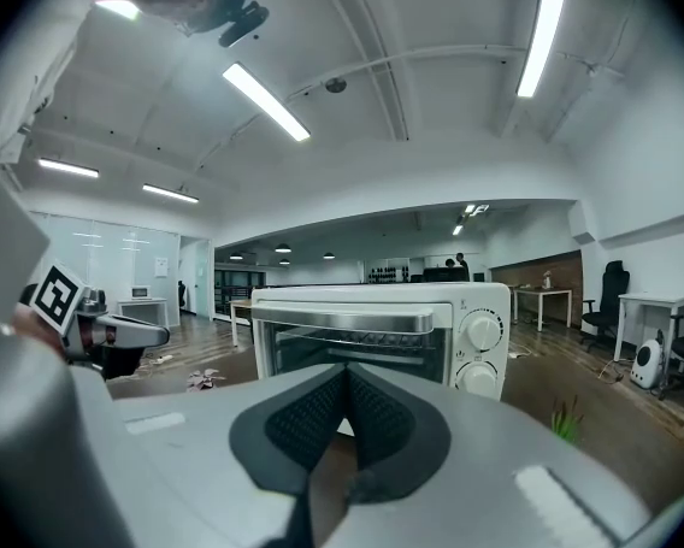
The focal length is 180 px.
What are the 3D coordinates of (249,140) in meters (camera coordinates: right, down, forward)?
(-1.507, -2.174, 2.389)

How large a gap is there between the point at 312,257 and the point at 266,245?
4.054 feet

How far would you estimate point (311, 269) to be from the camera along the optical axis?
14.107ft

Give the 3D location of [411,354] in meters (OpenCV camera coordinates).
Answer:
(0.177, 0.208, 0.427)

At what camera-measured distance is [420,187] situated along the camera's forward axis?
222.3 centimetres

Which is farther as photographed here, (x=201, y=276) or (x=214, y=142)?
(x=201, y=276)

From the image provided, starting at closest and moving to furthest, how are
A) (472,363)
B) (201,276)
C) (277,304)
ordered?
(472,363), (277,304), (201,276)

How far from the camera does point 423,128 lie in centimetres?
208.4

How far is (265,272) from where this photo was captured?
4.646 m

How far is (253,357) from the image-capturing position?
24.32 inches

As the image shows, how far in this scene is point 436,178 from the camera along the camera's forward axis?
2120 millimetres

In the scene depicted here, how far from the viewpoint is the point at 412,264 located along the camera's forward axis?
3.796 metres

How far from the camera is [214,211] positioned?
14.323 ft

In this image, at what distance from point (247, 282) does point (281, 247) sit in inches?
56.26

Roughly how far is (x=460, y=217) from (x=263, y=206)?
4.144m

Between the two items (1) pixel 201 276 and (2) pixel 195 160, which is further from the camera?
(1) pixel 201 276

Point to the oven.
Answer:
[382, 331]

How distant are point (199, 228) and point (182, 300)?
256.0cm
